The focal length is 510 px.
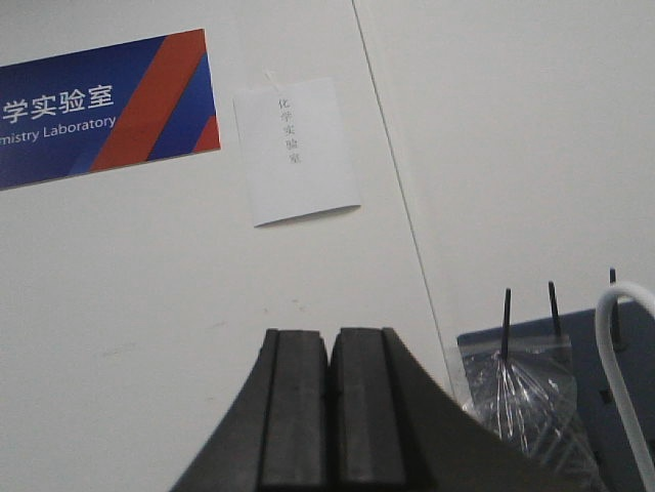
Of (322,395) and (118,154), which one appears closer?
(322,395)

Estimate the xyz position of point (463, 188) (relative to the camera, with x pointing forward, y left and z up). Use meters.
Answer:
(1.006, -0.267, 0.086)

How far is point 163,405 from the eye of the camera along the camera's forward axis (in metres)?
0.899

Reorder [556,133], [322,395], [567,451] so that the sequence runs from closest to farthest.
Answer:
[322,395], [567,451], [556,133]

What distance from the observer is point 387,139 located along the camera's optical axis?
1052 millimetres

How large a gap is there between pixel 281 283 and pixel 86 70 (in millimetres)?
668

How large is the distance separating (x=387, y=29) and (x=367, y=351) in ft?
3.771

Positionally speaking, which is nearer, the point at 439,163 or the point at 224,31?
the point at 439,163

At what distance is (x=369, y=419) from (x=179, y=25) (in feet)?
4.100

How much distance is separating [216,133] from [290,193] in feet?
0.692

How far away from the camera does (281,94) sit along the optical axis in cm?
109.7

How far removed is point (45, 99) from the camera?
1.118 meters

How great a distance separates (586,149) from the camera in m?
1.019

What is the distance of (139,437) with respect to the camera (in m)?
0.884

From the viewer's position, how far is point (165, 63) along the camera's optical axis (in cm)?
113.3

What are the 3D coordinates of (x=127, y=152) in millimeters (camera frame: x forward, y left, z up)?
(1064, 421, 166)

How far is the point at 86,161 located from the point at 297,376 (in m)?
1.106

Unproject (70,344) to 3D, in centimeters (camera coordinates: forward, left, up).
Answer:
(94.2, 47.7, -20.9)

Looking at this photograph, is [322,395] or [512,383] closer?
[322,395]

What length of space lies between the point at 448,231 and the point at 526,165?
0.211 metres

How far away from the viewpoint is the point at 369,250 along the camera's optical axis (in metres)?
0.975

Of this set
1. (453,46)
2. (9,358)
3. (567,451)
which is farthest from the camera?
(453,46)

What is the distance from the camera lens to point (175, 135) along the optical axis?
3.516 feet
